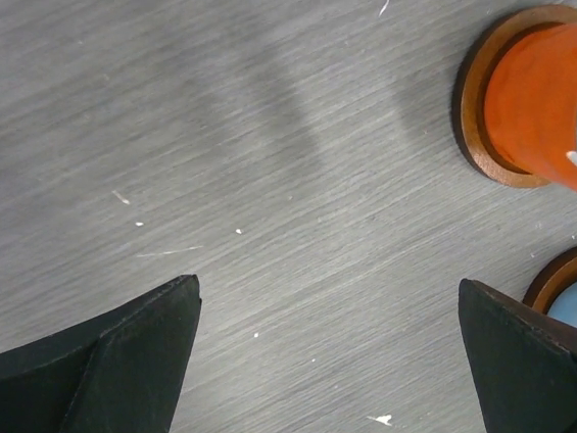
Looking through the camera, point (174, 355) is about 0.13 m away.
From where the picture was taken, point (28, 219) is about 0.25 m away.
Of point (468, 97) and point (354, 361), nearest the camera position is point (468, 97).
Along the camera's viewing axis, point (526, 6) is 0.25 m out.
Point (404, 127) is at a depth of 0.26 m.
Along the camera's viewing axis, point (316, 192) is 0.27 m out.
